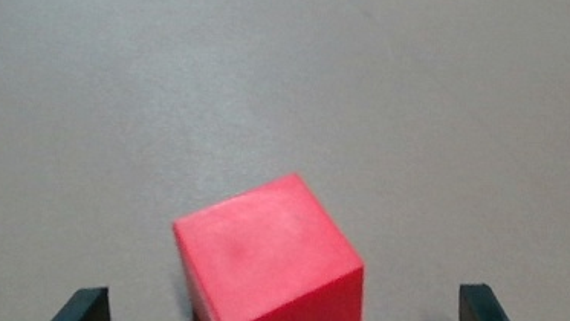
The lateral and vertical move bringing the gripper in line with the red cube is 0.0 inches left and 0.7 inches up.
